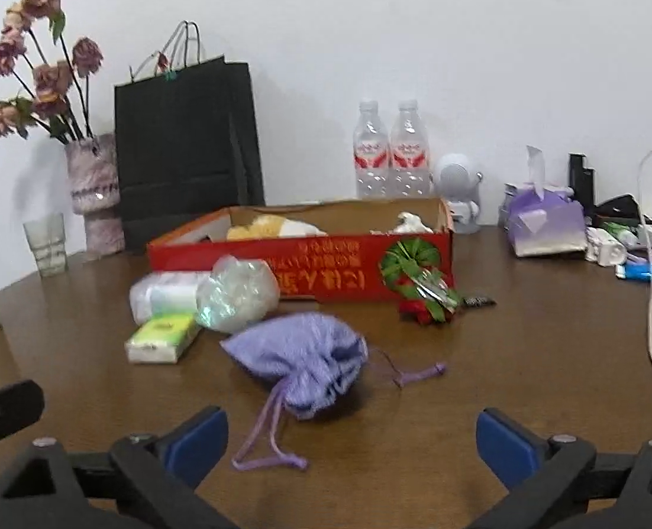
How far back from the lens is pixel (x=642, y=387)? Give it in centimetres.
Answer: 24 centimetres
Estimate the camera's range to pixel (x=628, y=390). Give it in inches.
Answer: 10 inches
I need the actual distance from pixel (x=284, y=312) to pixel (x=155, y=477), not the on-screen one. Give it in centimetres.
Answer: 37 centimetres
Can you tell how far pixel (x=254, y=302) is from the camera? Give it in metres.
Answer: 0.38 metres
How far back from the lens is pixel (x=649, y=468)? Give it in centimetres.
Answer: 6 centimetres
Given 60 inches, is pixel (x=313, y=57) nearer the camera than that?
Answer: Yes
